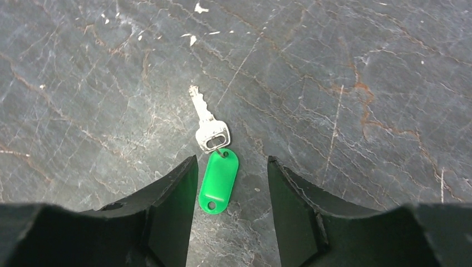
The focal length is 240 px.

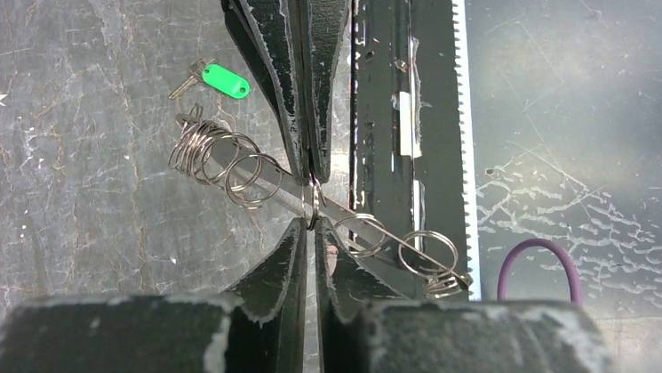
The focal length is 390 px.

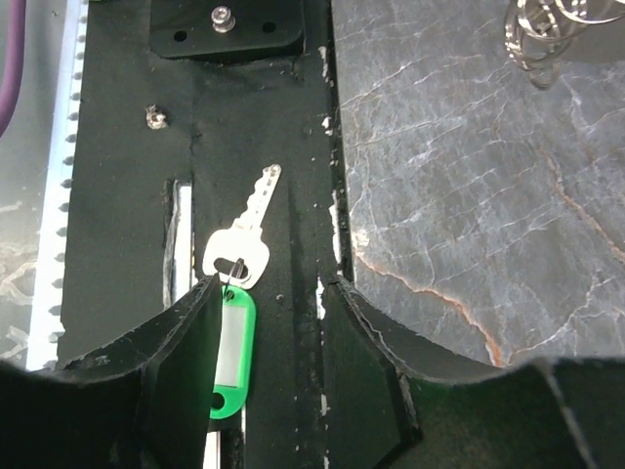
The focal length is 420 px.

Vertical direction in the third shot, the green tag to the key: up.
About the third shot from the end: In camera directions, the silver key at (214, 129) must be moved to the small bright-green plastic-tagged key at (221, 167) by 0.6 cm to the right, 2.7 cm down and 0.5 cm back.
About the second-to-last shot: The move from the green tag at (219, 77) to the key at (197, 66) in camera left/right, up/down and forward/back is 2.2 cm to the left, 1.2 cm up and 0.3 cm forward.
